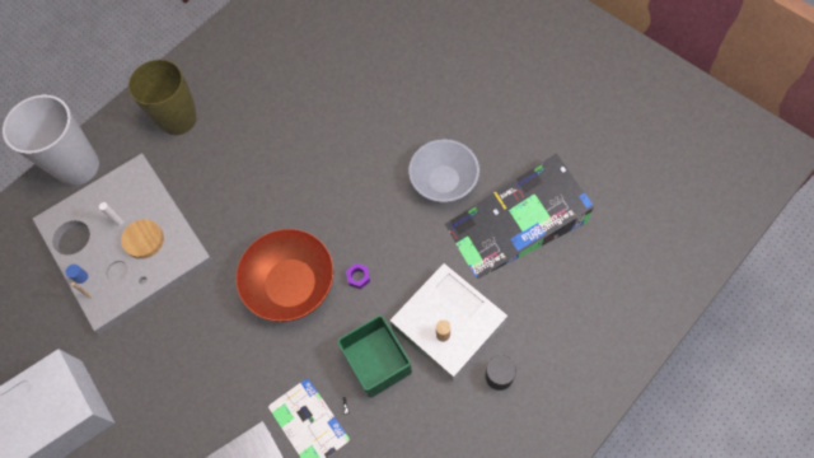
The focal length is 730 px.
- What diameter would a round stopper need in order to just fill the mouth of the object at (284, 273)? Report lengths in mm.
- 112 mm
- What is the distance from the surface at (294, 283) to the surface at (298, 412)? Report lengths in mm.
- 154 mm
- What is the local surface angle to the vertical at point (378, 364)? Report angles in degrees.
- 90 degrees
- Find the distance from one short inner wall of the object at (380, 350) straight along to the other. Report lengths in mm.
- 63 mm
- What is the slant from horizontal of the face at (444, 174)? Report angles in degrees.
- 0 degrees
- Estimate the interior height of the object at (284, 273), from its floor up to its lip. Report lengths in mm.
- 32 mm
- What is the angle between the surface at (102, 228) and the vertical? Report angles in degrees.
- 90 degrees
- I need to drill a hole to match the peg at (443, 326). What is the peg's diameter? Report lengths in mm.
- 16 mm
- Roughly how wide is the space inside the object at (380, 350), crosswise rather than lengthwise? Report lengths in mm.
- 54 mm
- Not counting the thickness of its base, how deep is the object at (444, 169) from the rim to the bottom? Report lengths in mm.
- 25 mm
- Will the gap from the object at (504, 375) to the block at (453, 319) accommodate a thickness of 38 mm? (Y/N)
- N
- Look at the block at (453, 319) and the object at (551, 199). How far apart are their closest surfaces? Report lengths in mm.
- 20 mm
